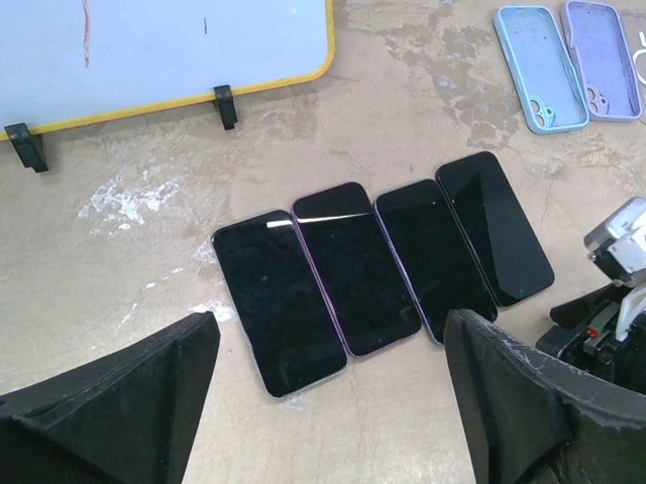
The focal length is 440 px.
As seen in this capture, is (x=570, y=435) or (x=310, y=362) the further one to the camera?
(x=310, y=362)

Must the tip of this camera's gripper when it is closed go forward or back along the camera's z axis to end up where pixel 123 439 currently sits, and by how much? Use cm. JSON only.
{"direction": "back", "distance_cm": 5.7}

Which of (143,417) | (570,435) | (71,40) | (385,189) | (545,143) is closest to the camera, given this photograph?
(570,435)

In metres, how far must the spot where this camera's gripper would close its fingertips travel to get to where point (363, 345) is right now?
0.219

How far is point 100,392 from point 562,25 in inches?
23.21

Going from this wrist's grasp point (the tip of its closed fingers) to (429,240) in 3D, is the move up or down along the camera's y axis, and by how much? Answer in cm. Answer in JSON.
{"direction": "up", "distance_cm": 2.8}

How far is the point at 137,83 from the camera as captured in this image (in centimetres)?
34.2

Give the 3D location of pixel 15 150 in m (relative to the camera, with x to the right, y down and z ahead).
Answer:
(-0.223, -0.066, 0.330)

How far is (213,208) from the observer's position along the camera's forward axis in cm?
37.3

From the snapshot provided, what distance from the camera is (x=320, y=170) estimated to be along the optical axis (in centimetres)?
39.6

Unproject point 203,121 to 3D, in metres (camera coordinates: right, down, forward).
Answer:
(-0.104, -0.106, 0.390)

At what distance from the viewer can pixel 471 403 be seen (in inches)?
4.85

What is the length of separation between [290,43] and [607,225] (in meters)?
0.273

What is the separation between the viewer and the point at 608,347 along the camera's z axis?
0.823 feet

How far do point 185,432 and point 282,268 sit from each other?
0.797ft

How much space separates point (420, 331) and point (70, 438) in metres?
0.331

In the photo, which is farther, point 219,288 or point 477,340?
point 219,288

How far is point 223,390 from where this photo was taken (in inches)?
13.45

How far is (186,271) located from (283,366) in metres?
0.109

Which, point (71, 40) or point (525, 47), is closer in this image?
point (71, 40)

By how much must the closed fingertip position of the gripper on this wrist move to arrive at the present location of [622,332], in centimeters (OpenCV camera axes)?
(18.1, 2.9, 10.4)

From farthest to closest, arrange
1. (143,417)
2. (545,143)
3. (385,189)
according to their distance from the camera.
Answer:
(545,143) > (385,189) > (143,417)

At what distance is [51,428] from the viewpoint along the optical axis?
0.070 m

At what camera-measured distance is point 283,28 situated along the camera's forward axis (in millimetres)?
351

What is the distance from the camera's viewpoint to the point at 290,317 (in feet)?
1.163

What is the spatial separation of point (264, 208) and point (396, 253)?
0.121 m

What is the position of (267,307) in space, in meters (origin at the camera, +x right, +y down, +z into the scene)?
(-0.044, 0.053, 0.354)
